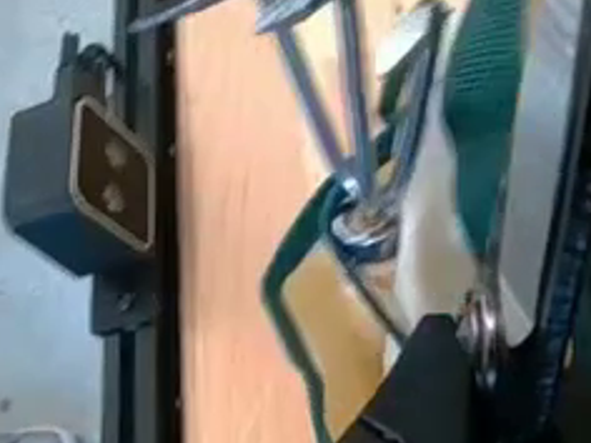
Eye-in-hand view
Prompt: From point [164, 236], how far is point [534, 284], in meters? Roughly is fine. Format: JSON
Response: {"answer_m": 0.24}

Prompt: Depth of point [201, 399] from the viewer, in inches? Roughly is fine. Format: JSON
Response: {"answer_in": 11}

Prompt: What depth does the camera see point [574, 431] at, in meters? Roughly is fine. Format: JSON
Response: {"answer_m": 0.07}

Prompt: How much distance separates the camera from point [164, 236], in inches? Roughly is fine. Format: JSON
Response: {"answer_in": 12}

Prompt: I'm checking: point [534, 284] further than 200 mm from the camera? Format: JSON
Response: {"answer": false}

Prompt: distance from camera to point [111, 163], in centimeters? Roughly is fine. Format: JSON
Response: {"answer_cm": 28}

